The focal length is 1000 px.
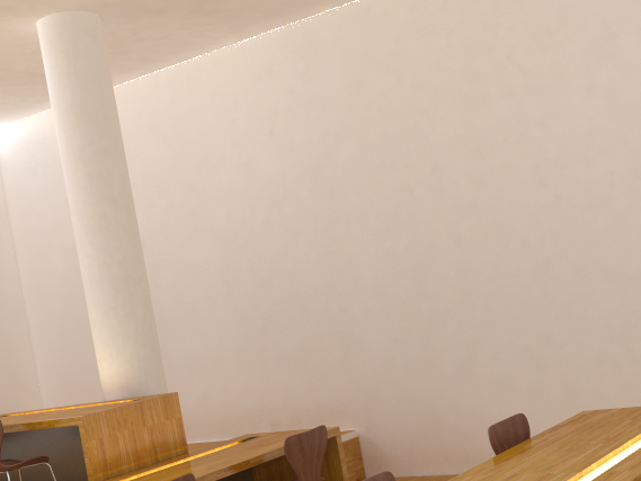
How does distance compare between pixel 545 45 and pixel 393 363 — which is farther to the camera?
pixel 393 363

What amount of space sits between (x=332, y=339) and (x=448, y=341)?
3.26 ft

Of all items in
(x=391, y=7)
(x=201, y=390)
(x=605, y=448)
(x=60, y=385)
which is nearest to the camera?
(x=605, y=448)

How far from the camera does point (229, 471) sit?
5205 mm

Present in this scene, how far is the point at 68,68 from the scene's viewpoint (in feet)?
21.6

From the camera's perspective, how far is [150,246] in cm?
865

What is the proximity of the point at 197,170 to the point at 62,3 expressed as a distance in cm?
213

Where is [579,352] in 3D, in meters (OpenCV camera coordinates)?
(1.67, 0.72, 6.43)

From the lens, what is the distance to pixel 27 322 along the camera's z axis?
31.8ft

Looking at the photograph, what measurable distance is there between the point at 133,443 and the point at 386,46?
3.30 meters

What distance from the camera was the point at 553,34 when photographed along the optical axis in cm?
643

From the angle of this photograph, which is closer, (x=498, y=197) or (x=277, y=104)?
(x=498, y=197)

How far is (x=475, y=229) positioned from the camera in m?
6.82

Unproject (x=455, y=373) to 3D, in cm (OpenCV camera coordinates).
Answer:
(95, 93, 696)

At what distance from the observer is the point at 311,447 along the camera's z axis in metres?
5.39

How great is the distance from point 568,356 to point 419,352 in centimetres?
111

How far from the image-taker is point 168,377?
8622mm

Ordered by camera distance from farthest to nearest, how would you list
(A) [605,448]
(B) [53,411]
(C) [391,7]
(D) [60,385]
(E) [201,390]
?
1. (D) [60,385]
2. (E) [201,390]
3. (C) [391,7]
4. (B) [53,411]
5. (A) [605,448]

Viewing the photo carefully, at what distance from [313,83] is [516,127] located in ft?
5.52

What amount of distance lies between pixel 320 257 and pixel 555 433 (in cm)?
339

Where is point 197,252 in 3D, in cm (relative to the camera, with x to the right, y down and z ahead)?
(-103, 11, 833)

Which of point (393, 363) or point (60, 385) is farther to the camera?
point (60, 385)

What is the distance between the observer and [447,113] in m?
6.90
